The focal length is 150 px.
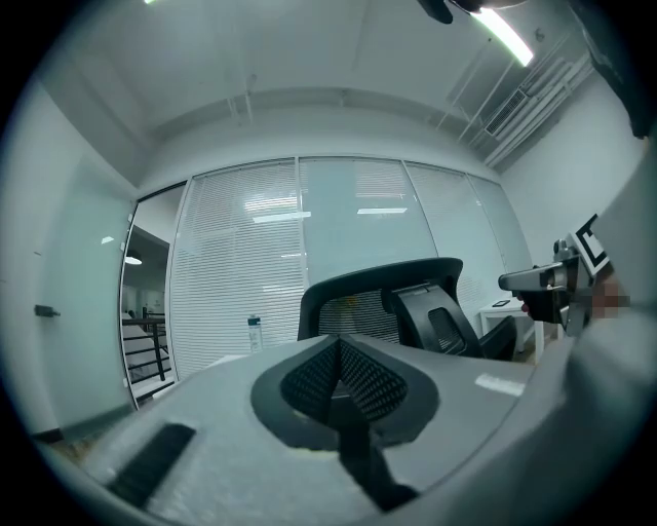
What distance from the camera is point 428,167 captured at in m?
1.437

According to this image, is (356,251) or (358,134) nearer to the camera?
(356,251)

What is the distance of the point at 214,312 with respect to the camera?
86.8 centimetres

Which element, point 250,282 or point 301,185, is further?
point 301,185

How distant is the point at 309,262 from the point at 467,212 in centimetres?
177.0

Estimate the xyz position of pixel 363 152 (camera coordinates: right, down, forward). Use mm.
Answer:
(326, -1093, 1352)

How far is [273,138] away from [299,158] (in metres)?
0.451

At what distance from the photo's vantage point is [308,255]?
1037 millimetres

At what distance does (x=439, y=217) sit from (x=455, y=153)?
144.9cm

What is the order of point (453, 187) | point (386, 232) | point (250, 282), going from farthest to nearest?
1. point (453, 187)
2. point (386, 232)
3. point (250, 282)

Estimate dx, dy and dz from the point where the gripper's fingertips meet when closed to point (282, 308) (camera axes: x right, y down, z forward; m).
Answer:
(-0.314, 0.247, 0.819)

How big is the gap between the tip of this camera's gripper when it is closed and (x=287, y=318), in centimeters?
90.8

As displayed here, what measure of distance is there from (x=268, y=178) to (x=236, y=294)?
967mm

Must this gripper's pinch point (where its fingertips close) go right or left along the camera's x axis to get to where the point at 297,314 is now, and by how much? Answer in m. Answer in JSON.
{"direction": "left", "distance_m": 0.223}

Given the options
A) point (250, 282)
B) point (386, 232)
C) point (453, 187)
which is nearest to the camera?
point (250, 282)

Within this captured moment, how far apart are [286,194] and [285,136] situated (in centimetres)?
80.3

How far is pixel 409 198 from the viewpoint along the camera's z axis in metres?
1.262

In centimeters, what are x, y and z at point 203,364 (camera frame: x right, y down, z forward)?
(-87.0, 70.4, 75.9)

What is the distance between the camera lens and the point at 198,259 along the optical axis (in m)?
0.943

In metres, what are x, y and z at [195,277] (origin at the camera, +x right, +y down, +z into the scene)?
(-0.984, 0.121, 0.908)

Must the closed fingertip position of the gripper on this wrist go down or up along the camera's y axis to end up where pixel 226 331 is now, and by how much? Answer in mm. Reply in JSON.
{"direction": "down", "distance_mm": 406}

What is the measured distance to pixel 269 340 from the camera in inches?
34.29

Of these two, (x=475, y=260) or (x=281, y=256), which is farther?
(x=475, y=260)

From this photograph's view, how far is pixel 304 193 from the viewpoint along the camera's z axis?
1161 millimetres

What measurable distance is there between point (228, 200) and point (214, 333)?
1.014 metres

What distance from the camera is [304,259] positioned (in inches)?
40.25

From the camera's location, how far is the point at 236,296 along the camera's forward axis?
916 millimetres
